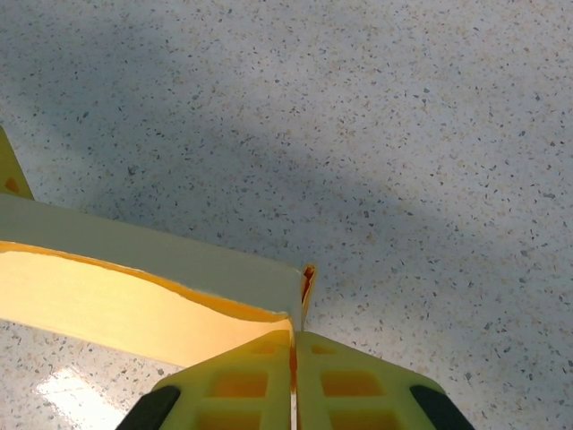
the spot at (x=491, y=327) vs the spot at (x=154, y=149) nearer ... the spot at (x=491, y=327)
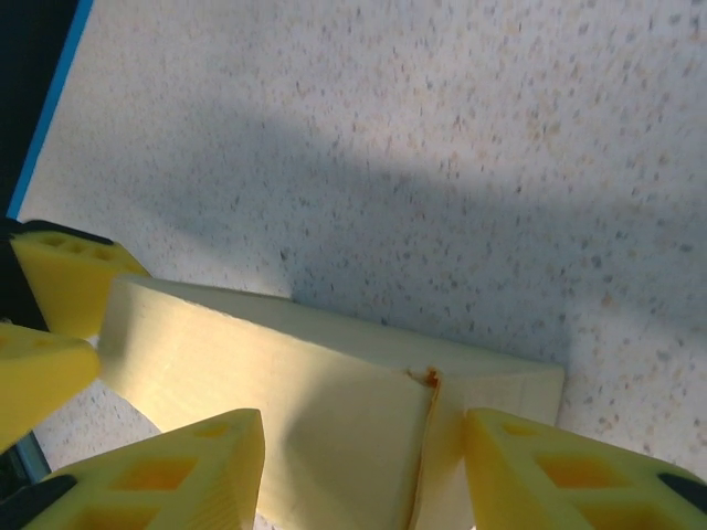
the spot at (x=133, y=216) vs the spot at (x=665, y=484) nearer ... the spot at (x=665, y=484)
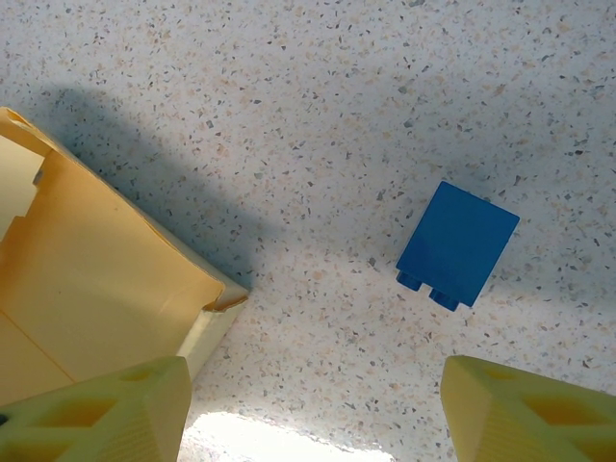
the spot at (x=21, y=269) vs the spot at (x=449, y=217) nearer ... the spot at (x=449, y=217)
